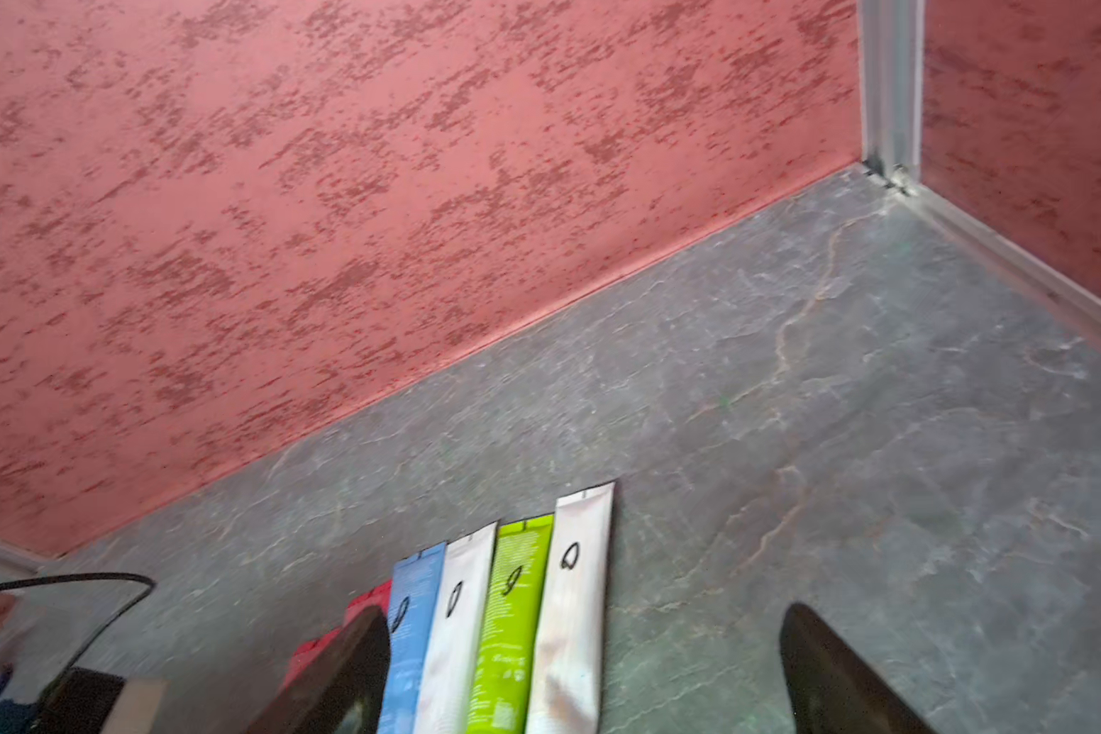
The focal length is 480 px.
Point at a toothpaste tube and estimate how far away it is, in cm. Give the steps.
Position in the image: (566, 676)
Endpoints: (536, 636), (602, 644)
Apparent size = √((602 − 536)² + (644 − 636)²) = 66 px
Real size ≈ 3.8 cm
Depth = focal length × real size / apparent size = 480 × 3.8 / 66 = 27.6 cm
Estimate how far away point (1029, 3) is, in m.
0.29
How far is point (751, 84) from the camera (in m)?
0.42
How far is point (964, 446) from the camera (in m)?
0.26
